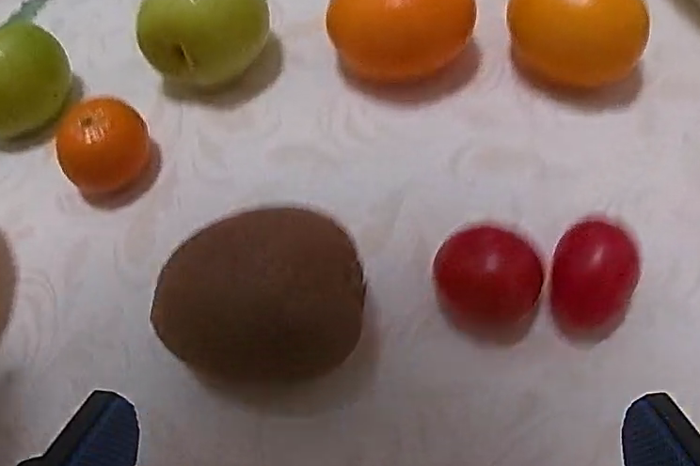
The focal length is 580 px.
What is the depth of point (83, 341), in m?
0.180
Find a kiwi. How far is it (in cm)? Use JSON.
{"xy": [259, 292], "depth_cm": 14.6}
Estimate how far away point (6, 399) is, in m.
0.169
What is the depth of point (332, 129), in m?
0.220
